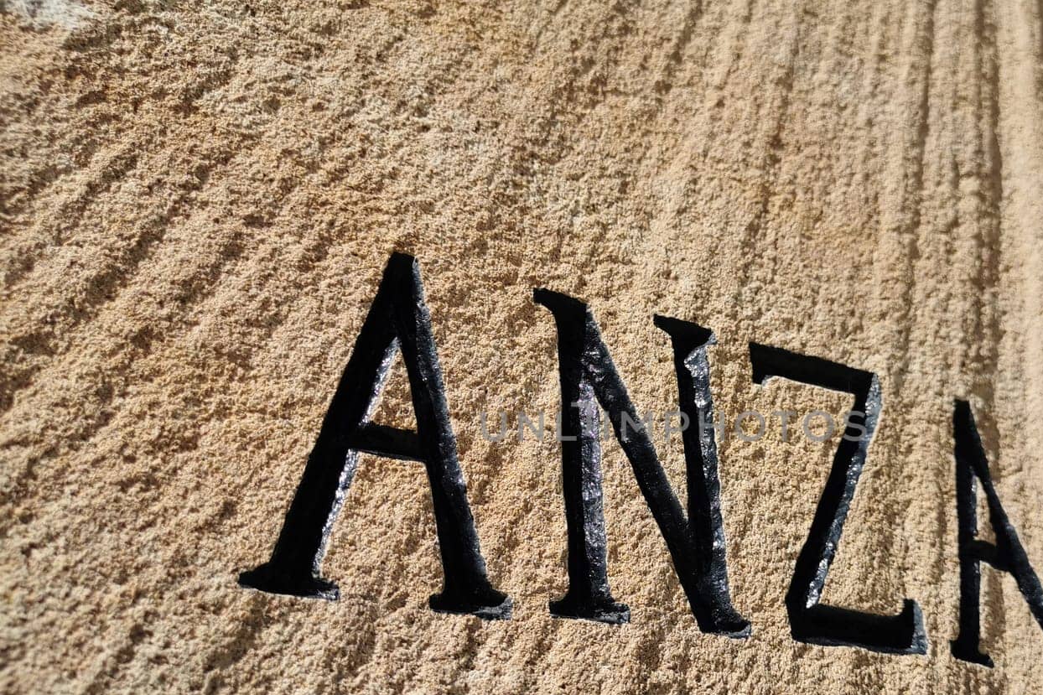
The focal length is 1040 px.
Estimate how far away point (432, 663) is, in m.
0.271
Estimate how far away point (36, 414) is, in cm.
25.1
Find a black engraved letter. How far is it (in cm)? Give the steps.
Position in the image: (402, 445)
Endpoints: (335, 598), (400, 254)
Apparent span = √((400 − 335)² + (598 − 254)²) = 350 px
True span ≈ 9.5 cm
Distance from the camera = focal length × true span ÷ apparent span = 1040 × 9.5 ÷ 350 = 28.2 cm
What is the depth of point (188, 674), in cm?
24.7
